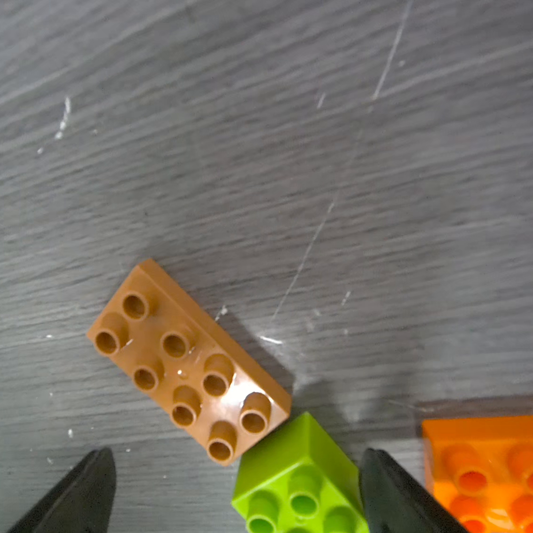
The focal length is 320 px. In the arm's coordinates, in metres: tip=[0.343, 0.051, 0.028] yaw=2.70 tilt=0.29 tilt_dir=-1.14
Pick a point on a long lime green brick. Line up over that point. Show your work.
Long lime green brick: at (295, 498)
Going straight down, the gripper lands at: (254, 447)
Gap right in the picture ≈ 0.014 m
Gap up in the picture ≈ -0.007 m
Picture right, in the arm's axes = (cos(yaw), sin(yaw)) = (cos(2.70), sin(2.70)) = (-0.904, 0.427)
Picture up, in the arm's axes = (-sin(yaw), cos(yaw)) = (-0.427, -0.904)
Move = gap right × picture right + gap up × picture up = 0.014 × (-0.904, 0.427) + (-0.007) × (-0.427, -0.904) = (-0.010, 0.012) m
New position = tip + move = (0.343, 0.051) + (-0.010, 0.012) = (0.333, 0.063) m
Length of the move = √((-0.010)² + 0.012²) = 0.016 m
Lined up already (within 0.02 m)? 0.016 < 0.02, so yes
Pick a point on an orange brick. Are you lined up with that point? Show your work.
Orange brick: at (154, 332)
Going straight down, the gripper lands at: (254, 447)
Gap right in the picture ≈ -0.032 m
Gap up in the picture ≈ 0.035 m
Picture right, in the arm's axes = (cos(yaw), sin(yaw)) = (cos(2.70), sin(2.70)) = (-0.904, 0.427)
Picture up, in the arm's axes = (-sin(yaw), cos(yaw)) = (-0.427, -0.904)
Move = gap right × picture right + gap up × picture up = -0.032 × (-0.904, 0.427) + 0.035 × (-0.427, -0.904) = (0.014, -0.045) m
New position = tip + move = (0.343, 0.051) + (0.014, -0.045) = (0.357, 0.006) m
Length of the move = √(0.014² + (-0.045)²) = 0.047 m
Lined up (within 0.02 m)? 0.047 ≥ 0.02, so no
